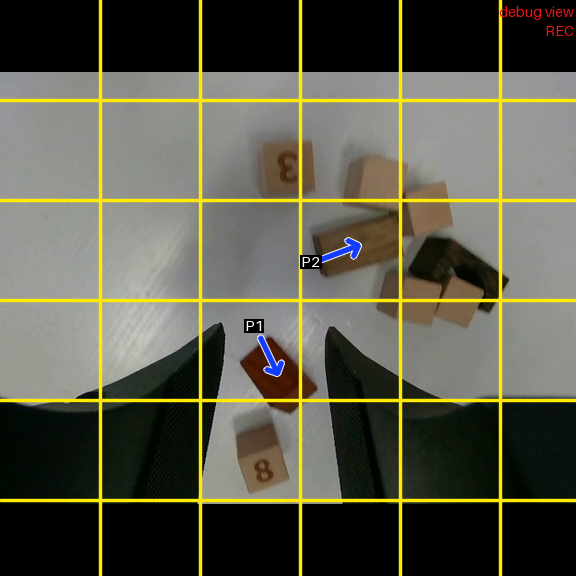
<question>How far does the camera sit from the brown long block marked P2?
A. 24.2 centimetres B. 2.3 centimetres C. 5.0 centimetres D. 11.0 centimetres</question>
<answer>A.</answer>
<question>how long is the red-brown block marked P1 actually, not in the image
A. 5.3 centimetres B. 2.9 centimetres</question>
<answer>A.</answer>
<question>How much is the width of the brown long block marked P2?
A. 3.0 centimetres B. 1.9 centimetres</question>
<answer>A.</answer>
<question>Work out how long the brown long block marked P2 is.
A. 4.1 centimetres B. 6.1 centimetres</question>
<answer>B.</answer>
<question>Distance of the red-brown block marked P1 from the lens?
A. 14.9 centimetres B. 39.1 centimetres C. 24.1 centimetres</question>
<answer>C.</answer>
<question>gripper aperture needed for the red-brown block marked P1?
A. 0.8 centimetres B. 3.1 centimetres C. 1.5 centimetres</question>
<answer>B.</answer>
